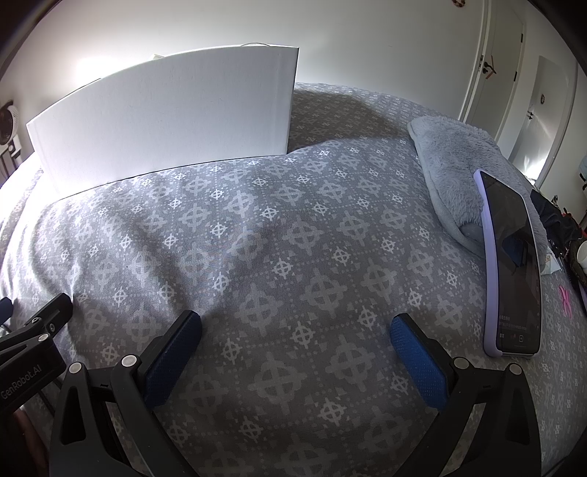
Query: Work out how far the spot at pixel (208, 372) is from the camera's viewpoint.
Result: around 9.7 centimetres
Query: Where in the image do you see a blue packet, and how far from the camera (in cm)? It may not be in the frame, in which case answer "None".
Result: None
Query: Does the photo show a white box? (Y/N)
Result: Y
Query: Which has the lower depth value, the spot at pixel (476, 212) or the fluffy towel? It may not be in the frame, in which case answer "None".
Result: the spot at pixel (476, 212)
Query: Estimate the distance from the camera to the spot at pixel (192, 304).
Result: around 12.2 centimetres
